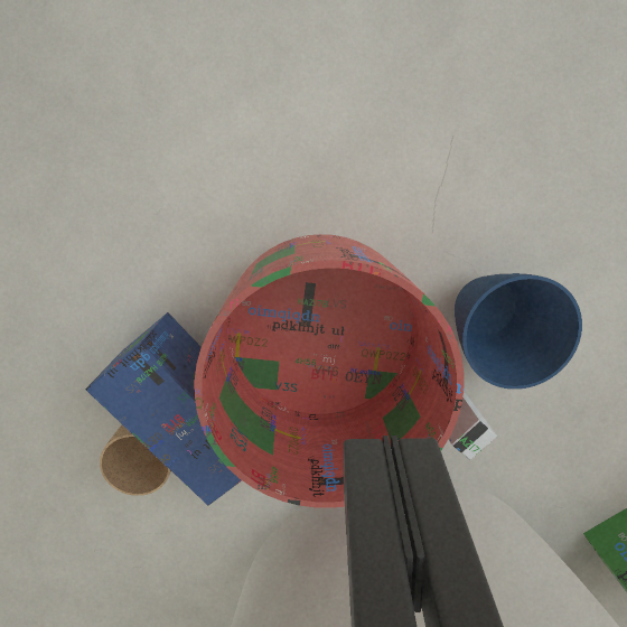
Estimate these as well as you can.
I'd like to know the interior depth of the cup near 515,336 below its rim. around 48 millimetres
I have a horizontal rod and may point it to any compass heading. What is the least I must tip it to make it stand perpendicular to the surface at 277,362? around 90°
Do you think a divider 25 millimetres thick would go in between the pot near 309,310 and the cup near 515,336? no
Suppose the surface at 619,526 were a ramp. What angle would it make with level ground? around 90°
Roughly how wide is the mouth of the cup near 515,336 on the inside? around 55 millimetres
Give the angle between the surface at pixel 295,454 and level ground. around 89°
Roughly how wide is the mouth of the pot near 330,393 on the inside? around 106 millimetres
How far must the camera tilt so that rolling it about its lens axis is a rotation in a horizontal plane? around 17°
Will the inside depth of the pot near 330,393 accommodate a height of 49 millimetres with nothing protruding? yes
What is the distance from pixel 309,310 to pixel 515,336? around 117 millimetres
